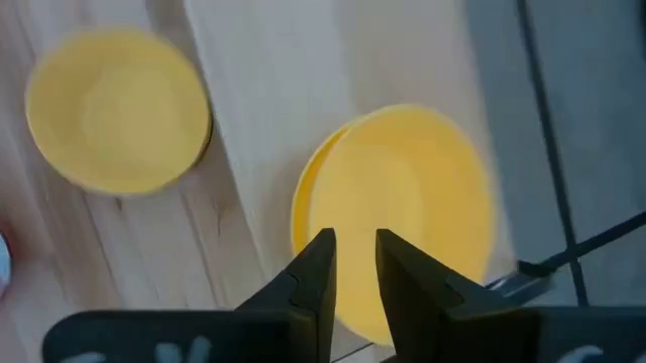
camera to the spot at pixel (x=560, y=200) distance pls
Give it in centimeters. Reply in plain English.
I'd say 135.6 cm.

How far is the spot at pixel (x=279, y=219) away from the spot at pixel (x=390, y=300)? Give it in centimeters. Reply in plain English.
Estimated: 12.4 cm.

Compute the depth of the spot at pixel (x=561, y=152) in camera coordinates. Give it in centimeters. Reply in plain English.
The depth is 131.4 cm.

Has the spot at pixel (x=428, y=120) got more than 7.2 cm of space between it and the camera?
yes

